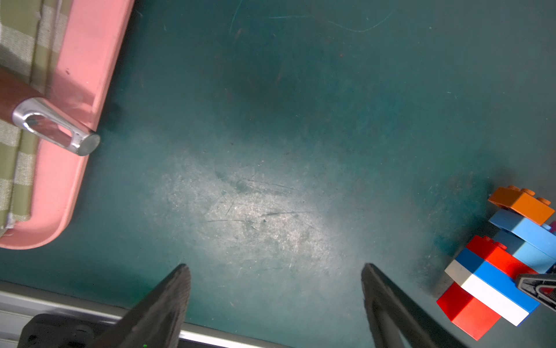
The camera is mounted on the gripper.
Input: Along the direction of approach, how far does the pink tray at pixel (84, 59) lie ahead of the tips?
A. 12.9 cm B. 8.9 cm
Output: B. 8.9 cm
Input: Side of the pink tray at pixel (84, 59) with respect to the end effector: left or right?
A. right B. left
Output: B. left
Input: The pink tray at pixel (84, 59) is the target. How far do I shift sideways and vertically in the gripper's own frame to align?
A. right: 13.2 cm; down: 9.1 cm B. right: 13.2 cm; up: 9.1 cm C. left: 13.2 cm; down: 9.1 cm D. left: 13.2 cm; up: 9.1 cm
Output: D. left: 13.2 cm; up: 9.1 cm
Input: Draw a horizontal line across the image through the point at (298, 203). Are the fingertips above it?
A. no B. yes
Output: A. no
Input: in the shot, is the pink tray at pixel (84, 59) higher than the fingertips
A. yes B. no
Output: A. yes
